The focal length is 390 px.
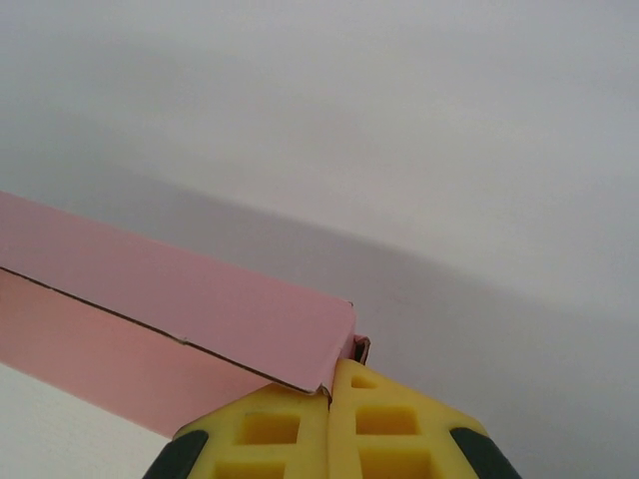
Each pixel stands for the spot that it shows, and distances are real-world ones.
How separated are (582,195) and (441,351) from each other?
0.132 metres

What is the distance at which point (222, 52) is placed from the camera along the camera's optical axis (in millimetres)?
326

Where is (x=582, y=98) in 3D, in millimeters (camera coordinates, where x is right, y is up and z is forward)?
(181, 98, 268)

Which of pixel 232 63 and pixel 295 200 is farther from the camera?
pixel 232 63

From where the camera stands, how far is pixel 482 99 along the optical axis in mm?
276

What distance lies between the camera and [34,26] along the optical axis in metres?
0.369

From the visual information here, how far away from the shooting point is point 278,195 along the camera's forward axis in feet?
0.820

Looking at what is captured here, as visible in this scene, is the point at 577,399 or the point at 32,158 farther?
the point at 32,158

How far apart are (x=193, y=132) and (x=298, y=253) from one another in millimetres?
130

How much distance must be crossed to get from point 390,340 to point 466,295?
4.8 cm

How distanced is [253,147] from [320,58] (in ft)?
0.334

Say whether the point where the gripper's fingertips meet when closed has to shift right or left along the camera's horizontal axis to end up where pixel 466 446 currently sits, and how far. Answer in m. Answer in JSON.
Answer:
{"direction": "right", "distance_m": 0.021}

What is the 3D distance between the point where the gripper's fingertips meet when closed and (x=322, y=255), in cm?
13.6

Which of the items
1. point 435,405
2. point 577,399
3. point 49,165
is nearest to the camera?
point 435,405

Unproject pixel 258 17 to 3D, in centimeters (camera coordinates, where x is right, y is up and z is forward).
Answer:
(-5.7, 19.8, 34.6)

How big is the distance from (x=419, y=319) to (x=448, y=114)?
0.150 m

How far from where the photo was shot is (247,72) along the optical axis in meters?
0.311

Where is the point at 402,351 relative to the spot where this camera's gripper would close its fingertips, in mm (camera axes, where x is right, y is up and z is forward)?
(40, -22, 103)

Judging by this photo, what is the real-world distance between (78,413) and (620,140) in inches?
13.94

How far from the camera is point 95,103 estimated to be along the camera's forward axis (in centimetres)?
30.9

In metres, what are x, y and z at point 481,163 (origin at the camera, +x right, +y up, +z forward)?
(0.103, 0.048, 0.249)

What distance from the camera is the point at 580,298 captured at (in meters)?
0.202

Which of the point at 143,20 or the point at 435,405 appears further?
the point at 143,20

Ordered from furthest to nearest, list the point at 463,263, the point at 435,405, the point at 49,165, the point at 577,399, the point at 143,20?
1. the point at 143,20
2. the point at 49,165
3. the point at 463,263
4. the point at 577,399
5. the point at 435,405

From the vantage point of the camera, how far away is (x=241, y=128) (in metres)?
0.281

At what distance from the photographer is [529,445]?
0.565ft

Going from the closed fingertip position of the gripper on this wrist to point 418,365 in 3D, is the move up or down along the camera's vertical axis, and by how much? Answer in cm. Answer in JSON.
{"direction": "down", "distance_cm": 2.7}
